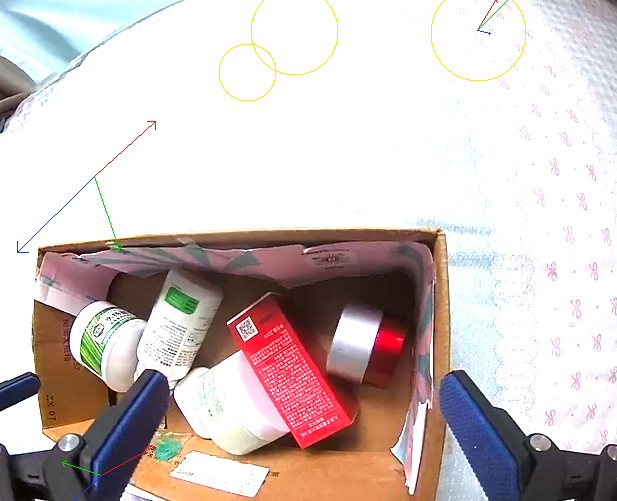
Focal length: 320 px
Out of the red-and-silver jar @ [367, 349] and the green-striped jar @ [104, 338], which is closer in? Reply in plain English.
Of the red-and-silver jar @ [367, 349] and the green-striped jar @ [104, 338], nearest the camera position is the red-and-silver jar.
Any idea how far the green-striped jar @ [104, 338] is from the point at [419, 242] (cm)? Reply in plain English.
The green-striped jar @ [104, 338] and the point at [419, 242] are 23.7 cm apart.
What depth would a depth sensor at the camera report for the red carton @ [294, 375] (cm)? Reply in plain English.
The scene depth at the red carton @ [294, 375] is 19.3 cm.
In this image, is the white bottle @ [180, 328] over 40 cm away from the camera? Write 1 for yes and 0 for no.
0
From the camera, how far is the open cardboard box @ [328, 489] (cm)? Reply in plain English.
The distance between the lens and the open cardboard box @ [328, 489] is 15.8 cm.
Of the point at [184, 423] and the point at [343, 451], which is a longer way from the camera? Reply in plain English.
Of the pair the point at [184, 423] and the point at [343, 451], the one farther out is the point at [184, 423].
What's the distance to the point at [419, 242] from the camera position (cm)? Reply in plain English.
Along the camera's viewing axis, the point at [419, 242] is 14.2 cm out.
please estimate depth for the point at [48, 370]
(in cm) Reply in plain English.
The point at [48, 370] appears at a camera distance of 20.4 cm.
